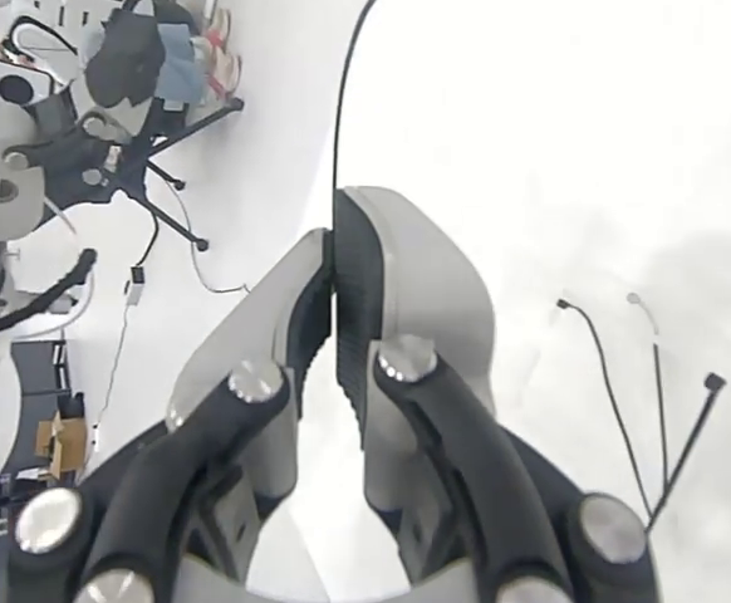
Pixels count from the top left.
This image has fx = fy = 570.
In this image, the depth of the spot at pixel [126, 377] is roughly 3.43 m.
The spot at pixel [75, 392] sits 4.35 m from the camera.
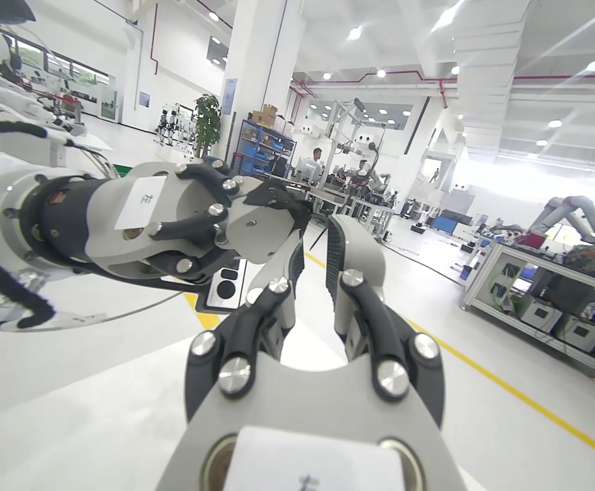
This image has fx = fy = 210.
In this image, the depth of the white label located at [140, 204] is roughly 0.12 m.
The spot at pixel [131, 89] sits 5.38 m from the camera.
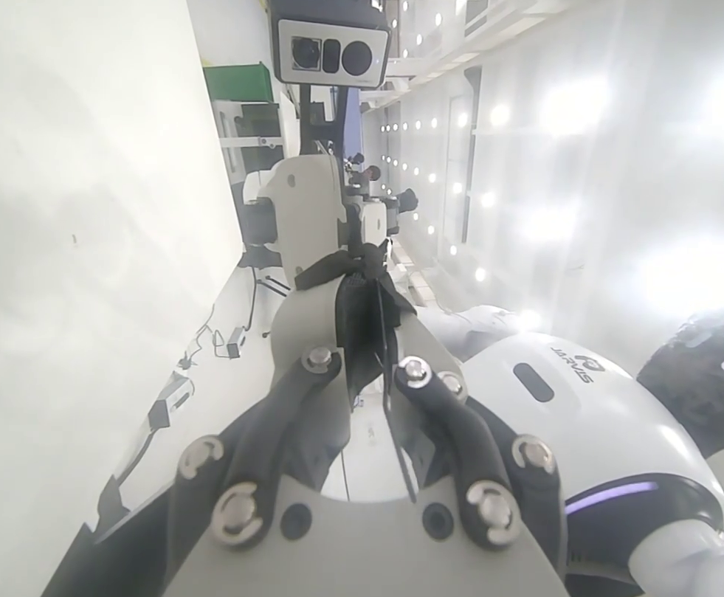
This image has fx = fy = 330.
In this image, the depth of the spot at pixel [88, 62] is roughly 0.34 m.
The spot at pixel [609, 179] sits 3.89 m from the camera.
